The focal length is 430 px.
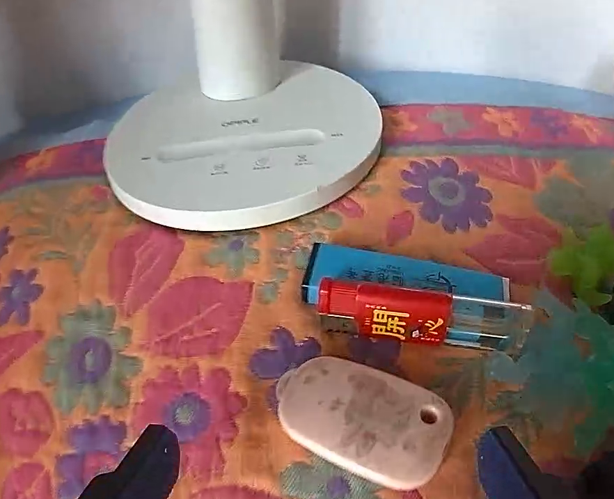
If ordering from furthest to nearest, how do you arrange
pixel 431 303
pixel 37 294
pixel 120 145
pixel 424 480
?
pixel 120 145 → pixel 37 294 → pixel 431 303 → pixel 424 480

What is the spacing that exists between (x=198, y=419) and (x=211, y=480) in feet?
0.069

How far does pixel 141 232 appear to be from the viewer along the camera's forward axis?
18.2 cm

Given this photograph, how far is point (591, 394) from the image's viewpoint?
0.367ft

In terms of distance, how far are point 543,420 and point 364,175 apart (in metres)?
0.130

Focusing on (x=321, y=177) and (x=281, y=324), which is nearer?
(x=281, y=324)

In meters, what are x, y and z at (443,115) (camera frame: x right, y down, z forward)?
(0.081, -0.083, 0.242)

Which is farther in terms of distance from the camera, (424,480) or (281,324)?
(281,324)

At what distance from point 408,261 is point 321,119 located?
0.098 meters

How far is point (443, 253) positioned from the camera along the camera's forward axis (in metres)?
0.170

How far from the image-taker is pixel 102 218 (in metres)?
0.188

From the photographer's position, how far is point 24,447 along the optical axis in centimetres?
11.6

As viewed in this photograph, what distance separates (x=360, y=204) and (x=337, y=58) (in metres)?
0.170

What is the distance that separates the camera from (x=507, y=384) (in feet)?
0.426

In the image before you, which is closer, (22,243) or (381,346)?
(381,346)

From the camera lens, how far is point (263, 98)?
230mm

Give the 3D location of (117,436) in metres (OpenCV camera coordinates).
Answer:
(-0.063, 0.059, 0.121)

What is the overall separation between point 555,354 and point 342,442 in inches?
2.89

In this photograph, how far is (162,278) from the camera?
0.541 ft

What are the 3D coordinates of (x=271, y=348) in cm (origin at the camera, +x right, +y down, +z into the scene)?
(-1.2, 3.4, 14.3)

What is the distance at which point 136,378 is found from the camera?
13.6 cm

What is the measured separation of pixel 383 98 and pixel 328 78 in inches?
1.49

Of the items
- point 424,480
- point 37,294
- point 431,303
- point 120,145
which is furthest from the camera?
point 120,145
